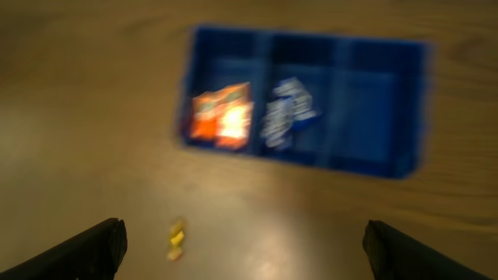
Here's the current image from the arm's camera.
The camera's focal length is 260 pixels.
Which direction, right or left, would you tug the tray @ (373,101) to get it farther from the middle of the image?
Right
Which way should the wrist camera pan, right or left, to push the tray @ (373,101) out of the image soonest?
Left
